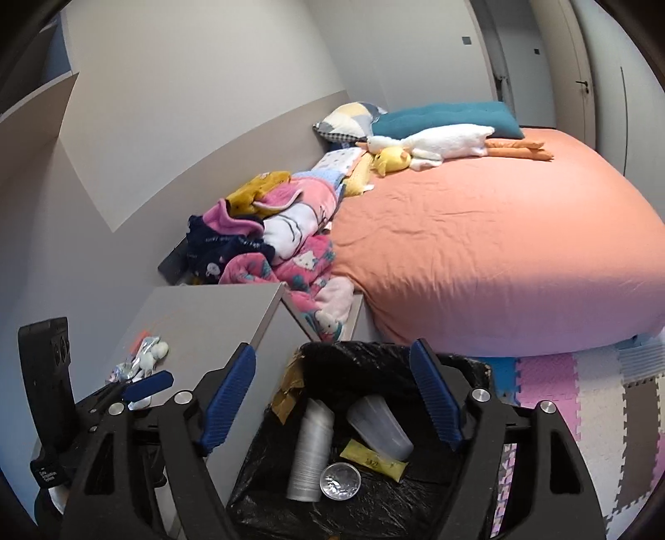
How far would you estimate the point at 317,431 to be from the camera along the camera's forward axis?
42.9 cm

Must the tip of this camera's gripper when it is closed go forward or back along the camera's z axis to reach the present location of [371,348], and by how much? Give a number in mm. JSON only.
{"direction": "forward", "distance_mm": 258}

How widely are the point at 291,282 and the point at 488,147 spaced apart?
50.49 inches

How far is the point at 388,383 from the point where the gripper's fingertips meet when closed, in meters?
0.307

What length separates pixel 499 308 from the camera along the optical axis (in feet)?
2.116

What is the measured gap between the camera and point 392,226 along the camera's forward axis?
2.994 ft

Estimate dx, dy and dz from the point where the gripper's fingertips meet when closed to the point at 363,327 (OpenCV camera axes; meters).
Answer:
(0.092, 0.112, 0.651)

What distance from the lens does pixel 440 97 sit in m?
1.904

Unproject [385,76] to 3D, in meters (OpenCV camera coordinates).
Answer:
(0.516, -2.037, 1.917)

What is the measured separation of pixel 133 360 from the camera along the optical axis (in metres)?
0.406

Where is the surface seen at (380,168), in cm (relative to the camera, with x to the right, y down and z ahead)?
(25.0, -59.2, 125.5)

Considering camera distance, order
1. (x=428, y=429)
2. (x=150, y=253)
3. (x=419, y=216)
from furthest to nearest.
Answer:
(x=419, y=216) → (x=150, y=253) → (x=428, y=429)

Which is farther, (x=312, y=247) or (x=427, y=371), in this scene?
(x=312, y=247)

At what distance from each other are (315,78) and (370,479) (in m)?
2.340

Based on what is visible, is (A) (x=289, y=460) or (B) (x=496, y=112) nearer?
(A) (x=289, y=460)

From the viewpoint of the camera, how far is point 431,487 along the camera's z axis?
0.320 metres

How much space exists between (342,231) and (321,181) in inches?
9.12

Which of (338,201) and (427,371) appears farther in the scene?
(338,201)

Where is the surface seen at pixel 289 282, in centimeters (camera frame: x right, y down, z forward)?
(-12.3, 0.9, 70.8)

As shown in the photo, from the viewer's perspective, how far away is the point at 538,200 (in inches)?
28.35

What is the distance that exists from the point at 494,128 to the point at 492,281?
3.870ft

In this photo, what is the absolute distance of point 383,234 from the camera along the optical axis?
2.935ft

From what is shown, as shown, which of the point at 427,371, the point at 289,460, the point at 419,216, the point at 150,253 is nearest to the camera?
the point at 427,371

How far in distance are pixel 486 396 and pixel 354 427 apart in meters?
0.452

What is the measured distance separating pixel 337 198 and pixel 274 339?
81.4 centimetres

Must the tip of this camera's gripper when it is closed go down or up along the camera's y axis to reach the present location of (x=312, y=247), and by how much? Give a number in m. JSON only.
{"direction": "up", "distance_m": 0.139}

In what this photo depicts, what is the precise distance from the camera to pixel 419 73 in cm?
178.9
